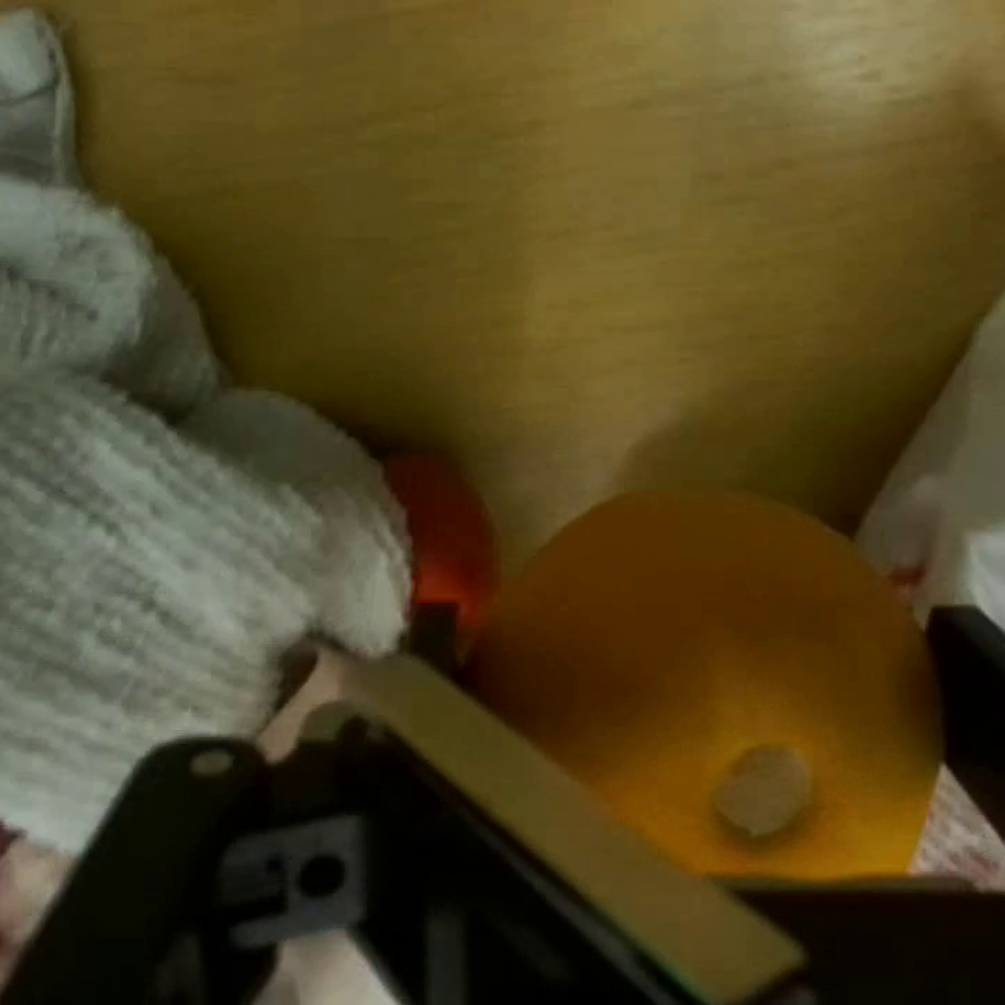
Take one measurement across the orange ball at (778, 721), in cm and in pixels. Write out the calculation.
True span ≈ 6.6 cm
Opposite edges: (563, 530), (918, 845)
Span in pixels = √((918 − 563)² + (845 − 530)²) = 475 px
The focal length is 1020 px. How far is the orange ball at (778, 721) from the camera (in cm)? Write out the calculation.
Depth = focal length × true span / span in pixels = 1020 × 6.6 / 475 = 14.2 cm
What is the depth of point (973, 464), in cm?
24.4
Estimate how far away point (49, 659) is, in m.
0.188
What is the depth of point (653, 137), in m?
0.236
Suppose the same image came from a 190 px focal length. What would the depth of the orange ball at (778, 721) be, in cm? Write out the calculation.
Depth = focal length × true span / span in pixels = 190 × 6.6 / 475 = 2.6 cm
